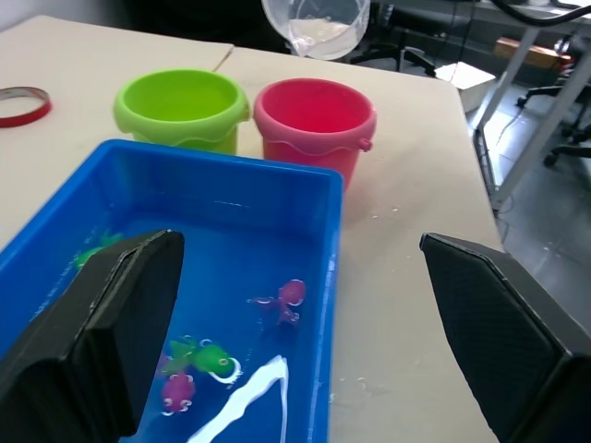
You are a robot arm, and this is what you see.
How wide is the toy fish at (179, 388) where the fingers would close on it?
Maybe 2cm.

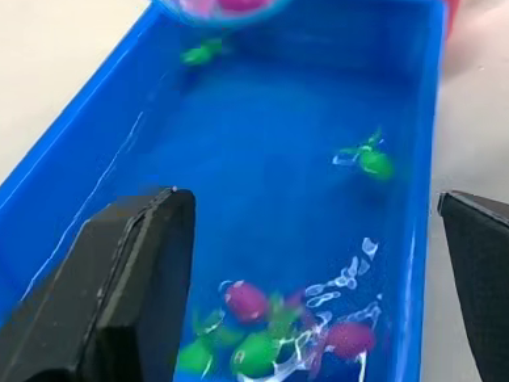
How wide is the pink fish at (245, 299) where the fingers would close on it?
Maybe 2cm.

